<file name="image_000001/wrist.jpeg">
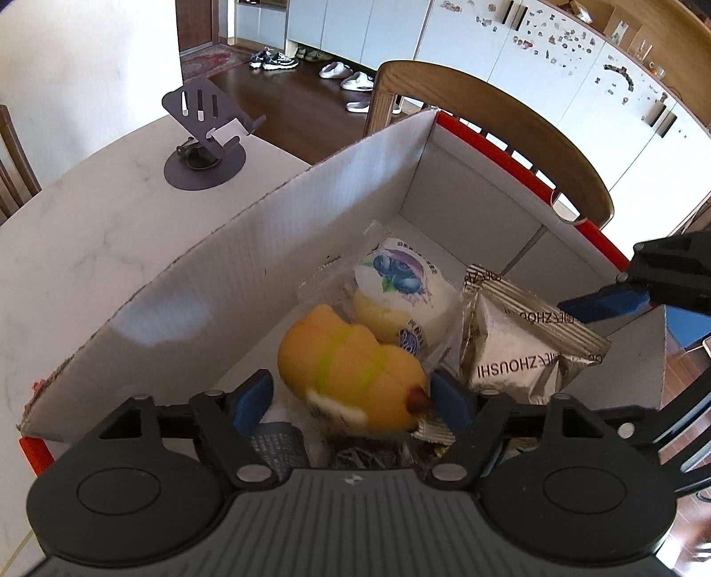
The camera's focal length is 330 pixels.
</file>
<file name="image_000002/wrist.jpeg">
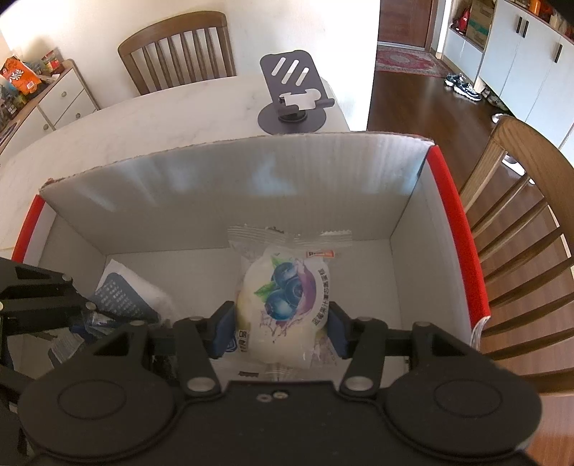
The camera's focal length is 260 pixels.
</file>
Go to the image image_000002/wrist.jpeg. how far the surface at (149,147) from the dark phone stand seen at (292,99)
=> 0.200m.
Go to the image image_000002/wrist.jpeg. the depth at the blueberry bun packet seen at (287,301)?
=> 0.128m.
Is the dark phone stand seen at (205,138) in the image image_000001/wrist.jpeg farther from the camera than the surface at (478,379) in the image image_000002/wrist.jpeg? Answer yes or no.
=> Yes.
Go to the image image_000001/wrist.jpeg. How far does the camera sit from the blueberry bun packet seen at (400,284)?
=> 0.186m.
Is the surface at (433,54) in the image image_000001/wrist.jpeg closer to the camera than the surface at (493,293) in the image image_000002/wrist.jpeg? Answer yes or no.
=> No.
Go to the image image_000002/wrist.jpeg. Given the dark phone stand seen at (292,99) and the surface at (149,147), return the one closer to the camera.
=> The dark phone stand seen at (292,99).
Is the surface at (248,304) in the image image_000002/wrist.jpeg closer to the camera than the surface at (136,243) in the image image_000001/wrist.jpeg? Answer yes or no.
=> Yes.
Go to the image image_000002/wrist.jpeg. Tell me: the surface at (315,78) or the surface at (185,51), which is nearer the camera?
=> The surface at (315,78).
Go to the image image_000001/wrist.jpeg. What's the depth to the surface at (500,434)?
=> 0.075m.
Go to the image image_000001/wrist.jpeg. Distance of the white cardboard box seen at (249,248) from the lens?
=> 0.138m.
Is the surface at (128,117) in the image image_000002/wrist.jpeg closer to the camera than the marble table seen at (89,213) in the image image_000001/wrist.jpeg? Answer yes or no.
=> No.
